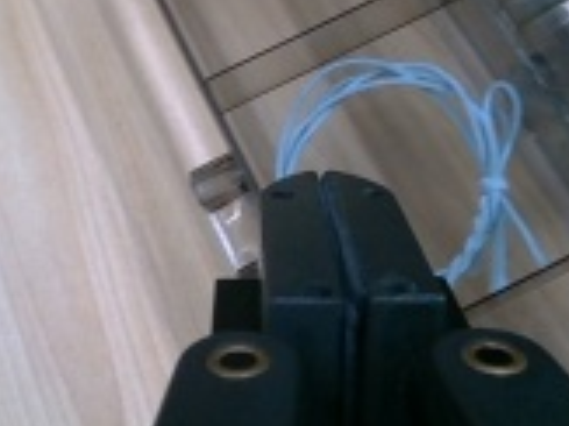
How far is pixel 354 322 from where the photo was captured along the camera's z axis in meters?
0.07

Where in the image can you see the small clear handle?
(218,183)

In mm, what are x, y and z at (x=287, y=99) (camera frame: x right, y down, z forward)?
(1, -33, 218)

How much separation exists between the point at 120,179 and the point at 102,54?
4.2 centimetres

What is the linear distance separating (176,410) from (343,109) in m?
0.16

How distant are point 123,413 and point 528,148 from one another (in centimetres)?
13.0

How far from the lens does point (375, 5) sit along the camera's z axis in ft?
0.76

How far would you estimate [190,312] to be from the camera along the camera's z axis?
7.60 inches

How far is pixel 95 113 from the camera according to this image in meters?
0.21

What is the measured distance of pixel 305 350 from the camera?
76 mm

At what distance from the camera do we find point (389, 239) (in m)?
0.08

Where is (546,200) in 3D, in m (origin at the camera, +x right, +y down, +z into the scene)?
(0.071, -0.003, 0.209)

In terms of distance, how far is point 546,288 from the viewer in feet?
0.66

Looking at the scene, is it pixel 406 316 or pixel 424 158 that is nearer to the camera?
pixel 406 316

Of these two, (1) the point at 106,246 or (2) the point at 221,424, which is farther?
(1) the point at 106,246

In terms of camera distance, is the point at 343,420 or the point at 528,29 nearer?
the point at 343,420

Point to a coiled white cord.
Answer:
[427, 134]

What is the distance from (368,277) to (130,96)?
0.508ft

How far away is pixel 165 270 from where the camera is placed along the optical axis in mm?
198
